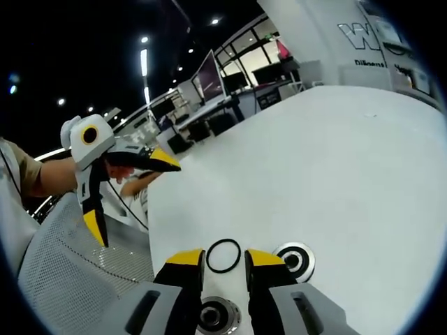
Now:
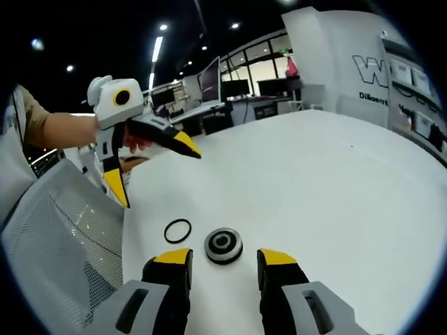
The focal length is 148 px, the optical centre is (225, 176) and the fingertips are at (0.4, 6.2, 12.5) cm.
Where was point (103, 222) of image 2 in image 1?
[130, 257]
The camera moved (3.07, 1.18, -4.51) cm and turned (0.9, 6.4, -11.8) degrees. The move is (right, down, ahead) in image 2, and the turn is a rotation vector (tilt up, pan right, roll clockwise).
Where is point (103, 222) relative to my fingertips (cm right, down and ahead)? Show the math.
Match in image 1: (130, 257)
Lens distortion: too large to triangulate
Depth ≈ 21.0 cm
Right of the camera ≈ -24.2 cm
Down from the camera ≈ 9.2 cm
From the fingertips = (right, down, depth) - fingertips = (-24.2, 9.2, 21.0) - (0.4, 6.2, 12.5) = (-24.6, 3.0, 8.5) cm
Between the fingers? no
